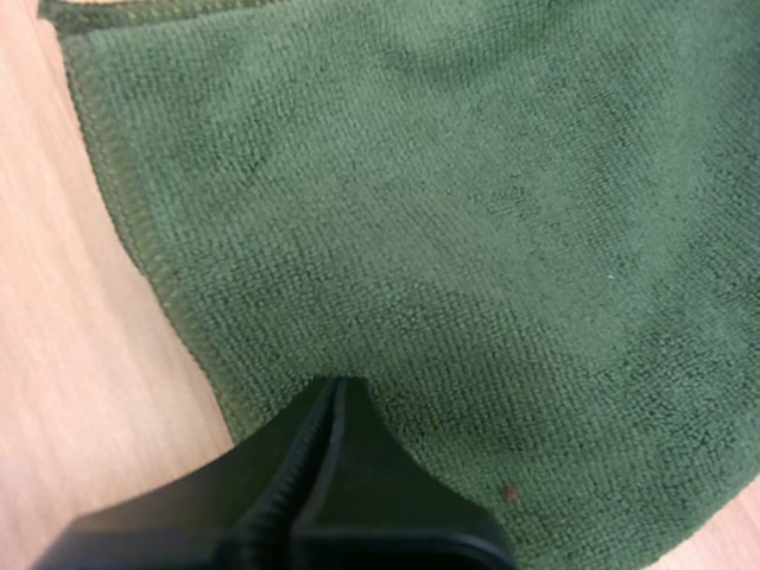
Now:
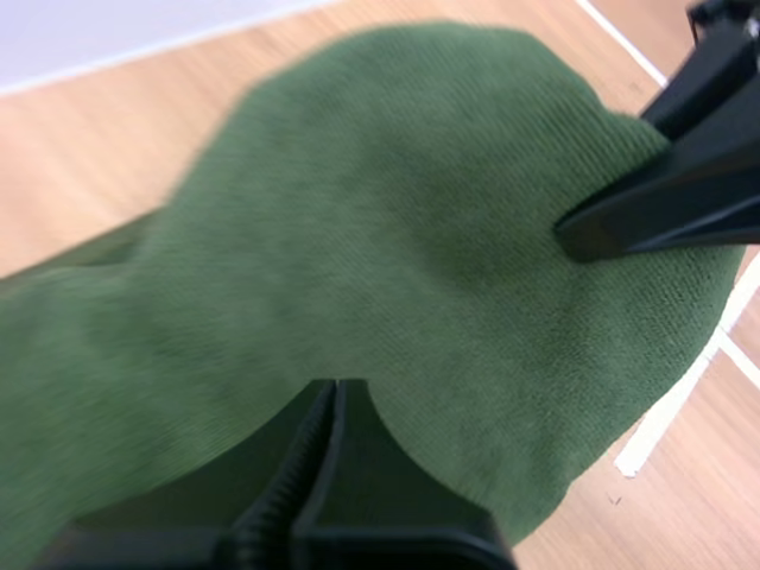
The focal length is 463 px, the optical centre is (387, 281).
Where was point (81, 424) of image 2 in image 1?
[501, 114]
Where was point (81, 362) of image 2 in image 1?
[510, 58]
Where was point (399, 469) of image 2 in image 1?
on the gripper
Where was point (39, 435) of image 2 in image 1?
[466, 113]
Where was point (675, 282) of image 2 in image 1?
out of view
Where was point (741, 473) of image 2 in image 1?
out of view
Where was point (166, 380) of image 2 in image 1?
[586, 93]
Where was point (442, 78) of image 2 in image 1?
out of view
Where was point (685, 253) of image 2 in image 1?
out of view
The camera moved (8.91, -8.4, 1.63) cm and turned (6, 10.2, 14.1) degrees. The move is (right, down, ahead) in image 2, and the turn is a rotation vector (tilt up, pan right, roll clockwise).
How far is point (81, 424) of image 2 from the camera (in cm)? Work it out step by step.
Match in image 1: (501, 114)
Lens distortion: small
With the camera's turn undone = (501, 114) rotated by (-6, -10.2, -14.1) degrees = (379, 158)
Shift in x = 379 − 81 = 298 px
Pixels from centre = 379 − 387 = -8 px
Depth = (focal length × move right − pixels from centre × move ahead) / shift = (463 × 8.91 − (-8) × 1.63) / 298 = (4125.33 − (-13.04)) / 298 = 4138.37 / 298 = 13.9 cm
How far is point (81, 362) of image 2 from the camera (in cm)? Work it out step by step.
Match in image 1: (510, 58)
Lens distortion: small
With the camera's turn undone = (510, 58) rotated by (-6, -10.2, -14.1) degrees = (374, 107)
Shift in x = 374 − 81 = 293 px
Pixels from centre = 374 − 387 = -13 px
Depth = (focal length × move right − pixels from centre × move ahead) / shift = (463 × 8.91 − (-13) × 1.63) / 293 = (4125.33 − (-21.19)) / 293 = 4146.52 / 293 = 14.2 cm
